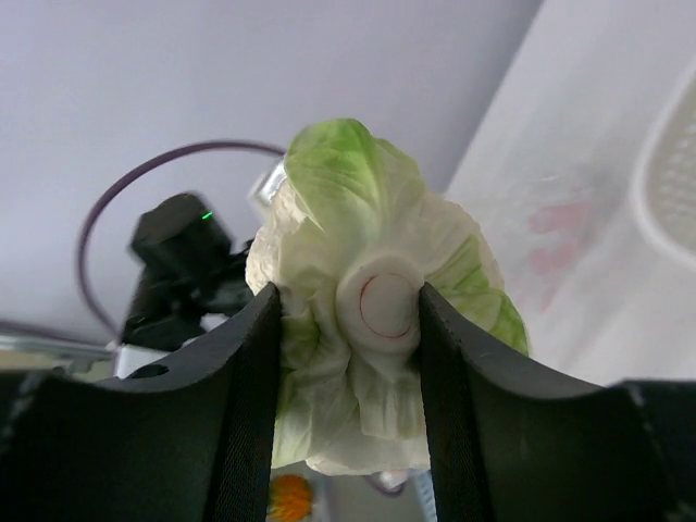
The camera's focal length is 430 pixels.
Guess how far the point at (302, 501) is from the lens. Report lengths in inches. 39.1
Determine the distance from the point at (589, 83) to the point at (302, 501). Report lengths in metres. 1.032
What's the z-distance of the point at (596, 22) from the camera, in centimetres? 53.5
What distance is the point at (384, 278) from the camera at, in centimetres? 14.0
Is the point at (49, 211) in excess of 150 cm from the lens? no
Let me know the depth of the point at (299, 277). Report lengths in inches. 5.7
